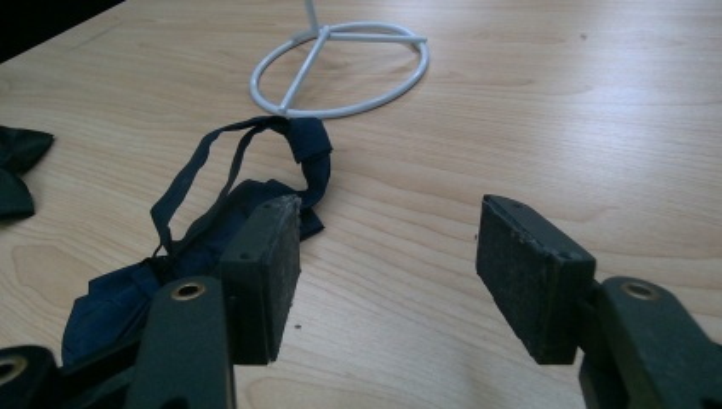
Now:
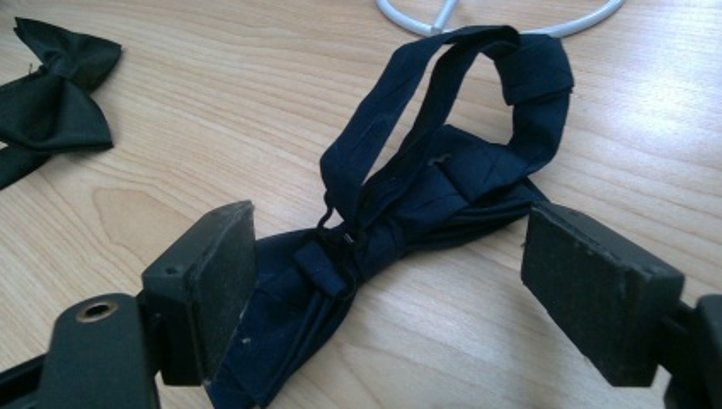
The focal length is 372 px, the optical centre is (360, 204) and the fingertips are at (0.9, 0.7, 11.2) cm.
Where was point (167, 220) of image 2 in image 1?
[66, 265]
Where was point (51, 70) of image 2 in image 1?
out of view
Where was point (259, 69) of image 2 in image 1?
[156, 147]
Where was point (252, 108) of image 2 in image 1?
[144, 177]
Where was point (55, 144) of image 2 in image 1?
out of view
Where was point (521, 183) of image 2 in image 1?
[306, 215]
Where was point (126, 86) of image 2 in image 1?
[53, 166]
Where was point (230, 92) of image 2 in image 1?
[131, 166]
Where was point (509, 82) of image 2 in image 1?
[293, 148]
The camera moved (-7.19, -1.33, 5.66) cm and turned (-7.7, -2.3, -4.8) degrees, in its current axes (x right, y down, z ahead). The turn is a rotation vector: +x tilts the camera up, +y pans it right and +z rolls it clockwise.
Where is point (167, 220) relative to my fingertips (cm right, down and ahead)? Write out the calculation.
In image 1: (66, 265)
Lens distortion: small
With the camera's turn undone = (66, 265) rotated by (7.7, 2.3, 4.8) degrees = (90, 190)
Shift in x = 90 − 167 = -77 px
Pixels from centre = 90 − 360 = -270 px
Depth = (focal length × move right − pixels from centre × move ahead) ÷ shift = (372 × (-7.19) − (-270) × 5.66) ÷ (-77) = (-2674.68 − (-1528.2)) ÷ (-77) = -1146.48 ÷ (-77) = 14.9 cm
Right of the camera = (x − centre x) × depth ÷ focal length = (167 − 360) × 14.9 ÷ 372 = -7.7 cm
Down from the camera = (y − centre y) × depth ÷ focal length = (220 − 204) × 14.9 ÷ 372 = 0.6 cm
From the fingertips = (right, down, depth) − fingertips = (-7.7, 0.6, 14.9) − (0.9, 0.7, 11.2) = (-8.6, -0.1, 3.7) cm
Between the fingers? no
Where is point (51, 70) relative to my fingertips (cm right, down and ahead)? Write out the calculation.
In image 1: out of view, so can't triangulate
Depth ≈ 17.7 cm
Right of the camera = (x − centre x) × depth ÷ focal length = (51 − 360) × 17.7 ÷ 372 = -14.7 cm
Down from the camera = (y − centre y) × depth ÷ focal length = (70 − 204) × 17.7 ÷ 372 = -6.4 cm
From the fingertips = (right, down, depth) − fingertips = (-14.7, -6.4, 17.7) − (0.9, 0.7, 11.2) = (-15.6, -7.1, 6.5) cm
Between the fingers? no
